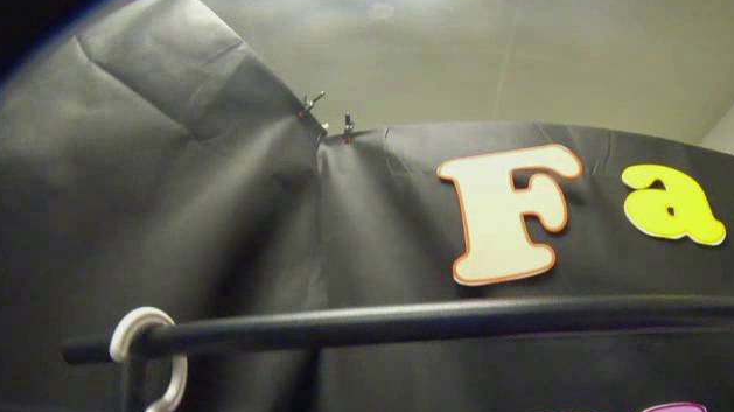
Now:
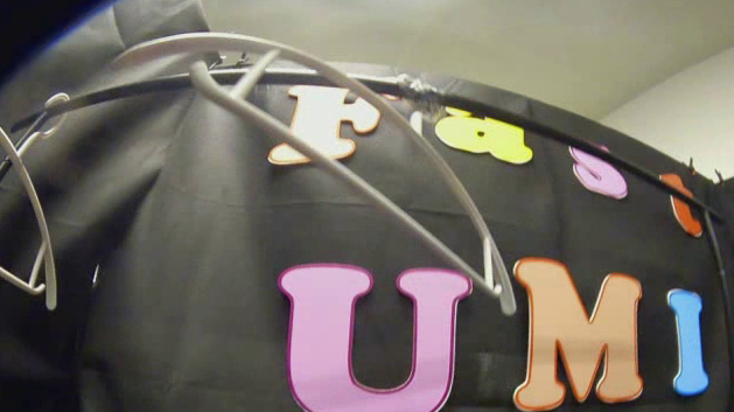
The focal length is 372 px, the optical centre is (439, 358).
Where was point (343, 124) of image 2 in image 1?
[527, 219]
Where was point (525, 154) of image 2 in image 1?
[719, 231]
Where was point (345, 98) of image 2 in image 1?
[514, 178]
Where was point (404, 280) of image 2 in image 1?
out of view
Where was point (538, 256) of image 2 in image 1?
out of view
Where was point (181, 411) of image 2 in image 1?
out of view
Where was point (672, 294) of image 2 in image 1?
out of view
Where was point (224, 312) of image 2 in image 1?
out of view
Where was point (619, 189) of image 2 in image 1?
out of view
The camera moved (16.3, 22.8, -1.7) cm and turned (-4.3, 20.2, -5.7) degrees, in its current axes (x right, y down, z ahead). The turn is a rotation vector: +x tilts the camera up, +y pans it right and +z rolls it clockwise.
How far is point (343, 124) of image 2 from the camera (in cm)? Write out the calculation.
Match in image 1: (527, 219)
Lens distortion: too large to triangulate
Depth: about 61.1 cm
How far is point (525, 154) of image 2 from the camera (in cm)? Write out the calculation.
Match in image 1: (719, 231)
Lens distortion: too large to triangulate
Depth: about 71.1 cm
